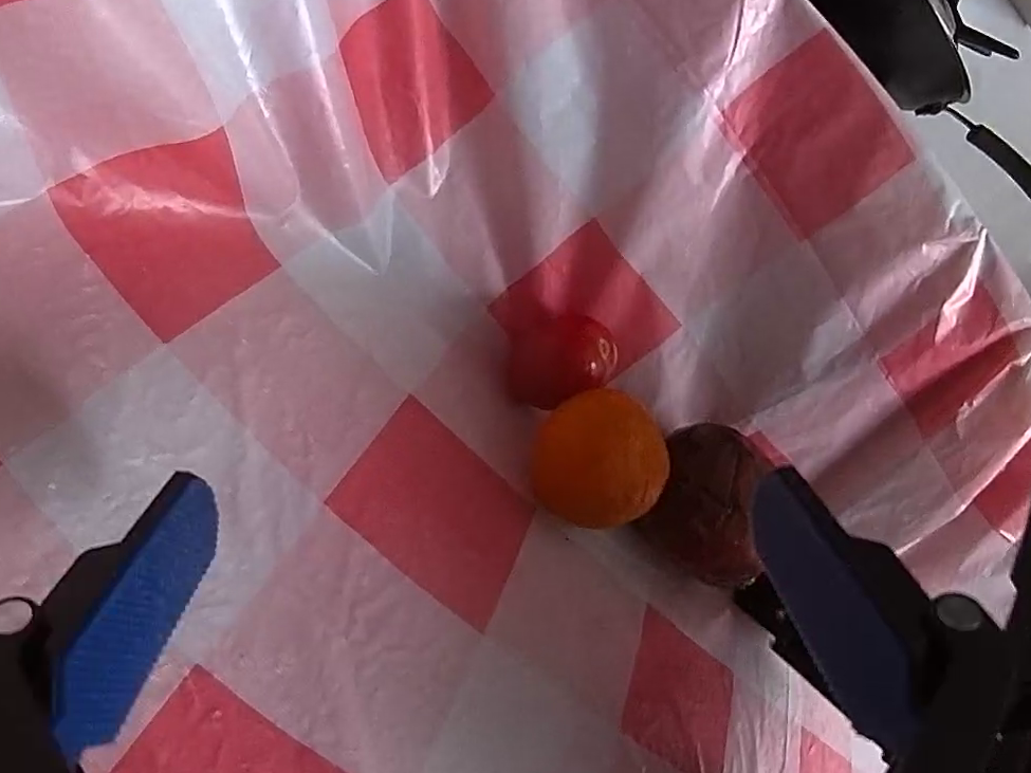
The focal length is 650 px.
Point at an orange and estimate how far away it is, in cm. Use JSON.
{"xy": [597, 456], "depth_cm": 19.0}
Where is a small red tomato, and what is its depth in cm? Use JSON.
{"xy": [569, 355], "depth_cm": 22.3}
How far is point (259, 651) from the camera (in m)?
0.118
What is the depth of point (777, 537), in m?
0.096
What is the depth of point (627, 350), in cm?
24.5
